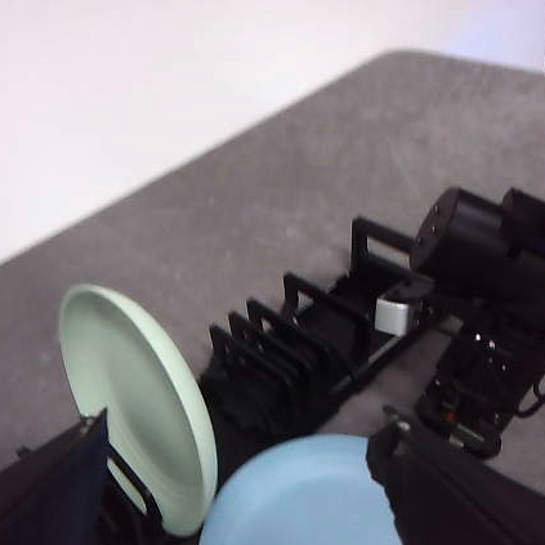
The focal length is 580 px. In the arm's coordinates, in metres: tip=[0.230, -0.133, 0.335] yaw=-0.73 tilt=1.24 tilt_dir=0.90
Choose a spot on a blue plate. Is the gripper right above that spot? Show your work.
Blue plate: pixel (305, 535)
Going straight down, the gripper lands: below the image
Gap right in the image ≈ -0.013 m
Gap up in the image ≈ 0.157 m
Image right, in the arm's axes = (cos(yaw), sin(yaw)) = (cos(-0.73), sin(-0.73)) = (0.745, -0.667)
Image up, in the arm's axes = (-sin(yaw), cos(yaw)) = (0.667, 0.745)
Move = gap right × image right + gap up × image up = -0.013 × (0.745, -0.667) + 0.157 × (0.667, 0.745) = (0.095, 0.126) m
New position = tip + move = (0.230, -0.133) + (0.095, 0.126) = (0.325, -0.007) m
Distance to move = √(0.095² + 0.126²) = 0.158 m
Lined up (within 0.02 m)? 0.158 ≥ 0.02, so no
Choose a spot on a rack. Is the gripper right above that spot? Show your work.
Rack: pixel (325, 343)
Going straight down, the gripper lands: below the image
Gap right in the image ≈ 0.024 m
Gap up in the image ≈ 0.279 m
Image right, in the arm's axes = (cos(yaw), sin(yaw)) = (cos(-0.73), sin(-0.73)) = (0.745, -0.667)
Image up, in the arm's axes = (-sin(yaw), cos(yaw)) = (0.667, 0.745)
Move = gap right × image right + gap up × image up = 0.024 × (0.745, -0.667) + 0.279 × (0.667, 0.745) = (0.204, 0.192) m
New position = tip + move = (0.230, -0.133) + (0.204, 0.192) = (0.434, 0.059) m
Distance to move = √(0.204² + 0.192²) = 0.280 m
Lined up (within 0.02 m)? 0.280 ≥ 0.02, so no
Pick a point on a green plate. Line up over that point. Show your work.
Green plate: pixel (138, 398)
Going straight down, the gripper lands: below the image
Gap right in the image ≈ -0.132 m
Gap up in the image ≈ 0.236 m
Image right, in the arm's axes = (cos(yaw), sin(yaw)) = (cos(-0.73), sin(-0.73)) = (0.745, -0.667)
Image up, in the arm's axes = (-sin(yaw), cos(yaw)) = (0.667, 0.745)
Move = gap right × image right + gap up × image up = -0.132 × (0.745, -0.667) + 0.236 × (0.667, 0.745) = (0.059, 0.264) m
New position = tip + move = (0.230, -0.133) + (0.059, 0.264) = (0.289, 0.131) m
Distance to move = √(0.059² + 0.264²) = 0.271 m
Lined up to begin with (within 0.02 m)? 0.271 ≥ 0.02, so no
